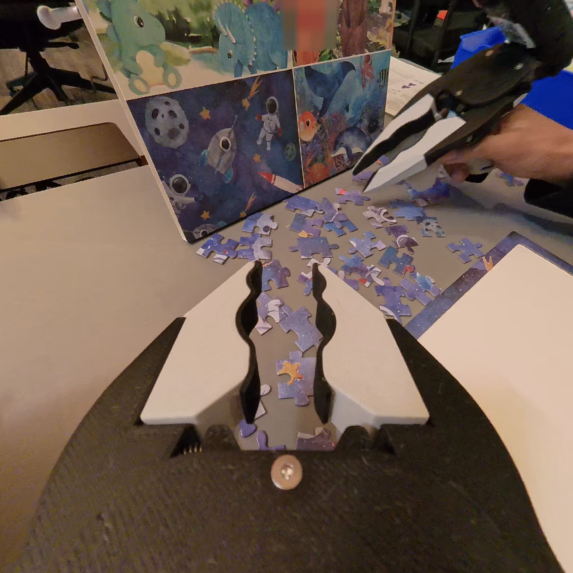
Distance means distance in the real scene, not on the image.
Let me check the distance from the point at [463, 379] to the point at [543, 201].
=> I get 23.3 cm.
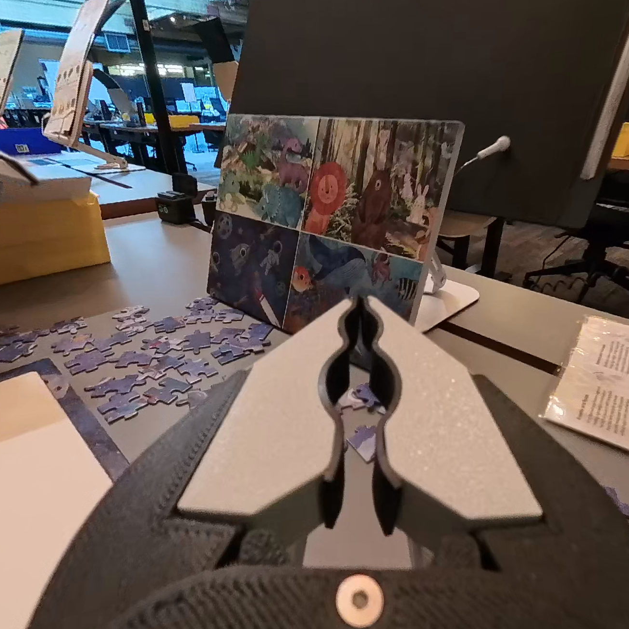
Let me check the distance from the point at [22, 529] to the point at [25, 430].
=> I get 10.0 cm.
